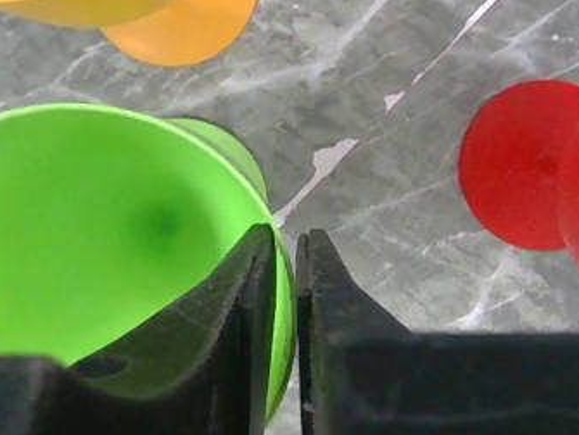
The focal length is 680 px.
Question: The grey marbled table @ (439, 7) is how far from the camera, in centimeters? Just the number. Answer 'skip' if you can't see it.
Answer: 28.4

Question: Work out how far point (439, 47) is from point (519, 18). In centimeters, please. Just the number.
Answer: 3.7

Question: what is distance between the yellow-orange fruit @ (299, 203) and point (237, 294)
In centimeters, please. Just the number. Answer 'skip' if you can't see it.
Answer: skip

